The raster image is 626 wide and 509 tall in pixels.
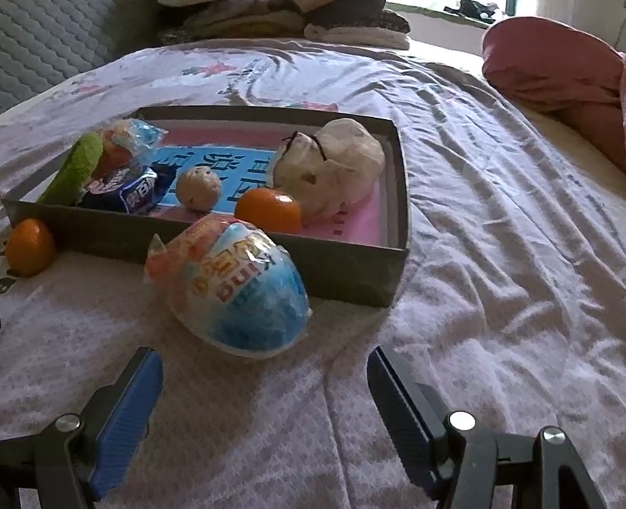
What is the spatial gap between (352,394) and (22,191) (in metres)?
0.299

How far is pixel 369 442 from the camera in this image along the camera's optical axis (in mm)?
122

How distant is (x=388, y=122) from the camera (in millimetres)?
336

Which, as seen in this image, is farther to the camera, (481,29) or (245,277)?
(481,29)

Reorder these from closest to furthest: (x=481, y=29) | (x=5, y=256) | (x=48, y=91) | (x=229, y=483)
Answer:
1. (x=229, y=483)
2. (x=5, y=256)
3. (x=48, y=91)
4. (x=481, y=29)

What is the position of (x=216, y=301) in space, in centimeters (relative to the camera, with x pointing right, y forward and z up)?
(-3.6, 12.4, -1.7)

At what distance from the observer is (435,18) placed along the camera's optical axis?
2.175 meters

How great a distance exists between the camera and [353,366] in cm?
15.0

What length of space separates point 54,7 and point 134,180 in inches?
40.03

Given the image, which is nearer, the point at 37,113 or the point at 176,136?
the point at 176,136

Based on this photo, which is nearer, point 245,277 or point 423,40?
point 245,277

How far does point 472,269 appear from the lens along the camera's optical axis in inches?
8.10

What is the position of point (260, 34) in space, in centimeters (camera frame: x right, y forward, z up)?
(-17.2, 110.8, 83.1)

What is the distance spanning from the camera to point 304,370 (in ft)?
0.480

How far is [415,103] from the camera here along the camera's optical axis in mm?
490

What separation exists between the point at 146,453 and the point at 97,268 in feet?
0.414

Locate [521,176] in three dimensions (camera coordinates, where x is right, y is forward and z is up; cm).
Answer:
(23.6, 33.0, 8.6)

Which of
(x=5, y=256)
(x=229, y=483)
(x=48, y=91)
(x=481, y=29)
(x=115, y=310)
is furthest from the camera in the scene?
(x=481, y=29)

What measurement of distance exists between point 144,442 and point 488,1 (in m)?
3.762

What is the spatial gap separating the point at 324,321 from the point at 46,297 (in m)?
0.165

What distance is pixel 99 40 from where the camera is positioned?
32.87 inches

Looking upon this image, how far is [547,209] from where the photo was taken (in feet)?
0.906

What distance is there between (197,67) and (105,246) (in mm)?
578
